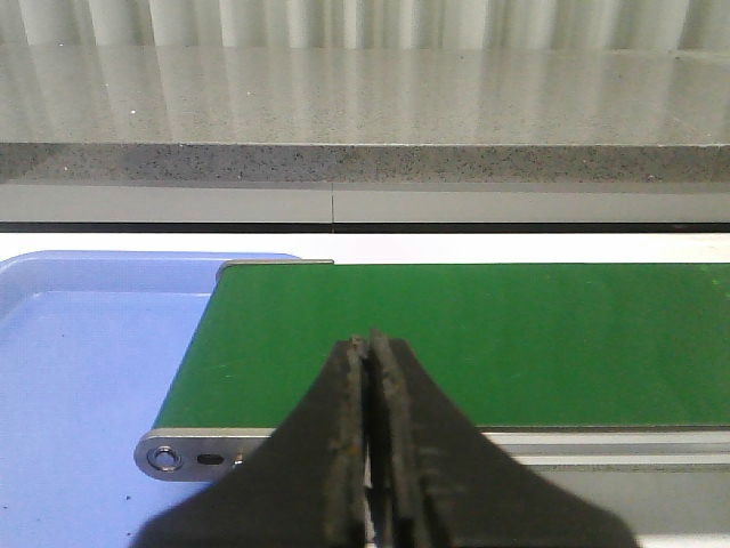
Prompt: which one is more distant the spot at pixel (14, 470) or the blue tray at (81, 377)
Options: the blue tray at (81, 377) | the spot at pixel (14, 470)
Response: the blue tray at (81, 377)

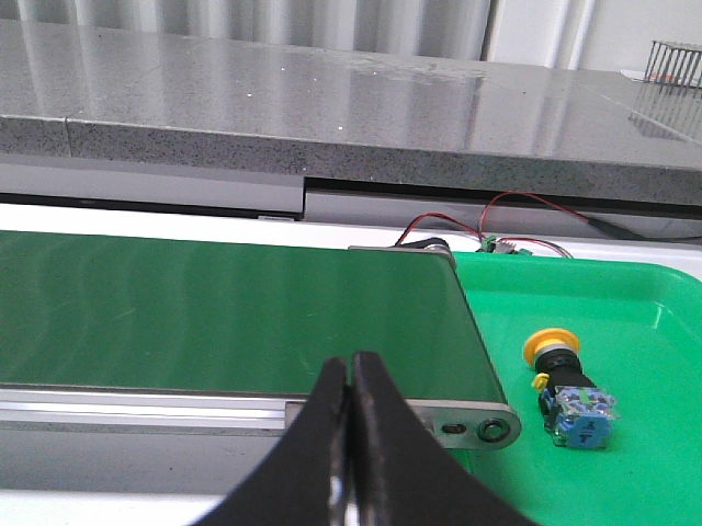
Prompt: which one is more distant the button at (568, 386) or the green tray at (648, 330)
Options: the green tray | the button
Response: the green tray

